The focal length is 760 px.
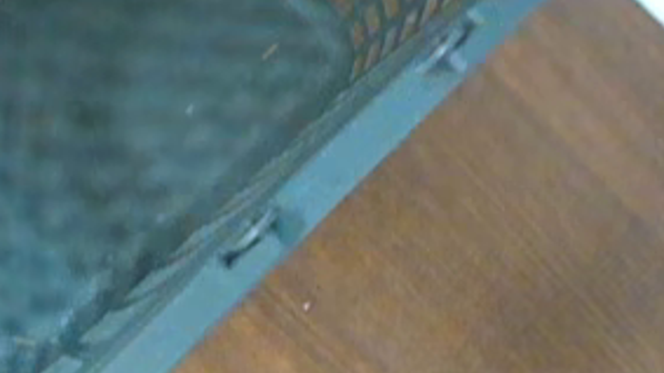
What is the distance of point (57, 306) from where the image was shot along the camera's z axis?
457mm

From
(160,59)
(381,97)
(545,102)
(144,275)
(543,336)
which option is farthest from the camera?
(545,102)

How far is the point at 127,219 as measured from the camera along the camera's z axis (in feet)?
1.592

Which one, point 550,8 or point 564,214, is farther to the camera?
point 550,8

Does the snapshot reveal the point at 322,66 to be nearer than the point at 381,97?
No

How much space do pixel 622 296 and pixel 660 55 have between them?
210 millimetres

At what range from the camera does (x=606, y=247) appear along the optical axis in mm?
616

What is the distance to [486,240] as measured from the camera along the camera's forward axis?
1.927 ft

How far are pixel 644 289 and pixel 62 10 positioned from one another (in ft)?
1.561

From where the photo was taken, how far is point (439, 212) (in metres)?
0.581

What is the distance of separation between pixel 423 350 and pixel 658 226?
222 mm

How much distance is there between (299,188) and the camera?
24.7cm

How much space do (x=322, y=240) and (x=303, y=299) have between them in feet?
0.146

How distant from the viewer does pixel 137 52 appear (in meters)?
0.517

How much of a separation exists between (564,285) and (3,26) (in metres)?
0.444

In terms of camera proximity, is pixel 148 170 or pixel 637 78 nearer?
pixel 148 170

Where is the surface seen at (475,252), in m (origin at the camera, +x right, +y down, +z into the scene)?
(0.102, 0.049, 0.582)

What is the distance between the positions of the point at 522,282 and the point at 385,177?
0.416 ft

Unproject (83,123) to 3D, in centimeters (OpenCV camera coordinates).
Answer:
(-16.6, -4.3, 49.3)

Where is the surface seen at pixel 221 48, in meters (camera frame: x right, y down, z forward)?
(-0.079, -0.097, 0.537)

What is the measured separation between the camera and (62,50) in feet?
1.645

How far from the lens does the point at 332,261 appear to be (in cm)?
54.5

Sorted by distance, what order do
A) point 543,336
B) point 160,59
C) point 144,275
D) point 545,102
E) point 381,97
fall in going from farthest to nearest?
1. point 545,102
2. point 543,336
3. point 160,59
4. point 144,275
5. point 381,97
